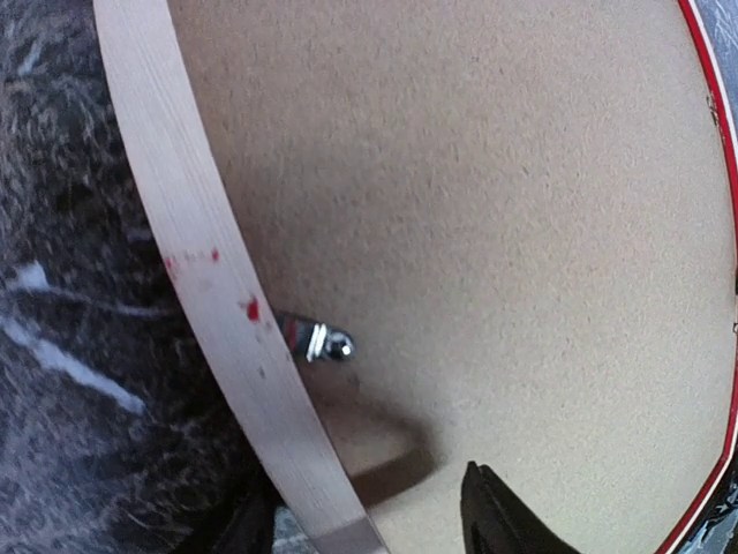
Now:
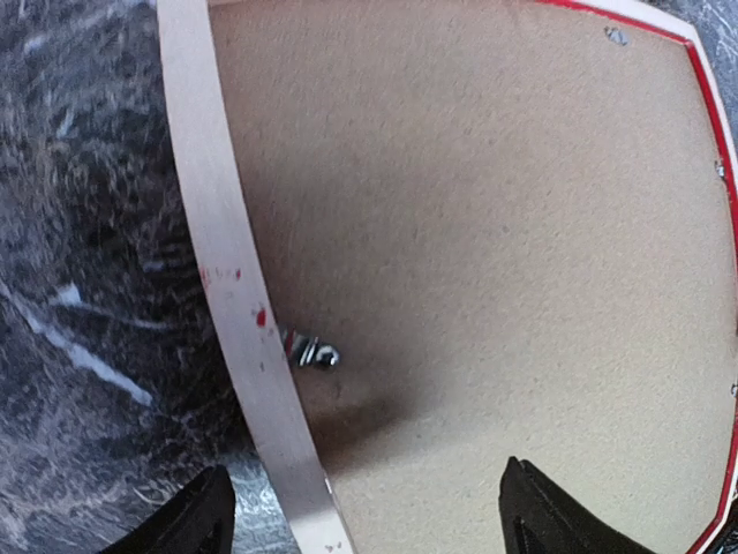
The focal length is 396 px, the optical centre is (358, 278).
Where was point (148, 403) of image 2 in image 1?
[139, 411]
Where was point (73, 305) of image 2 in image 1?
[37, 289]
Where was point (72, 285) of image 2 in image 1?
[35, 264]
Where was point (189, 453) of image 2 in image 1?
[194, 467]
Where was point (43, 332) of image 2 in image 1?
[1, 327]
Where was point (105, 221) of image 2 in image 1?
[78, 178]
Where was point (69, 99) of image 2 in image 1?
[37, 29]
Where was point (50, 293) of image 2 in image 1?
[8, 276]
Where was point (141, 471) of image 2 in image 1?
[135, 493]
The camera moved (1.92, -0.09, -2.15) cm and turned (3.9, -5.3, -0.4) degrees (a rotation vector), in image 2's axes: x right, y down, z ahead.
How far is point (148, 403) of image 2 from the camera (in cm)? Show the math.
Same point in image 1: (139, 411)
Lens distortion: too large to triangulate
Depth ≈ 10.7 cm
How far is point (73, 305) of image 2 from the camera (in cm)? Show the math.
Same point in image 1: (37, 289)
Lens distortion: too large to triangulate
Depth ≈ 10.0 cm
